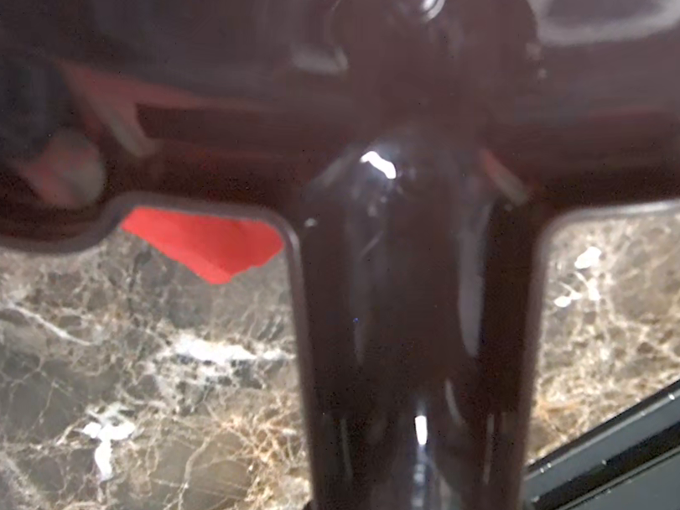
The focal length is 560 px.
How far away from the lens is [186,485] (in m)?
0.178

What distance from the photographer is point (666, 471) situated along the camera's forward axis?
0.476 ft

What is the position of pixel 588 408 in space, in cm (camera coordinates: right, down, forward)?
(6.3, 3.6, 13.7)

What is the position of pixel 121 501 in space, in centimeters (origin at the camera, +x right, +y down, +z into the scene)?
(-6.4, 6.8, 18.8)

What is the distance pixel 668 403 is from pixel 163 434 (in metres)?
0.133

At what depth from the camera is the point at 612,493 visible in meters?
0.153

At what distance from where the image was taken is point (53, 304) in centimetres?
14.6

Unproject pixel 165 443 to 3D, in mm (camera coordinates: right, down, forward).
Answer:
(-46, 48, 169)

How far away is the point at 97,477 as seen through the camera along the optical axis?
183 mm

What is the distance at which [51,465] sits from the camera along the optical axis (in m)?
0.182

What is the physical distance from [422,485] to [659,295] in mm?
75

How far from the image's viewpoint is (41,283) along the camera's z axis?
143 mm

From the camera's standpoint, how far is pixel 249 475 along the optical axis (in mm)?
171

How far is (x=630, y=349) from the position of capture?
12.5cm

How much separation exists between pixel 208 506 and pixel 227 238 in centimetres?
9.5
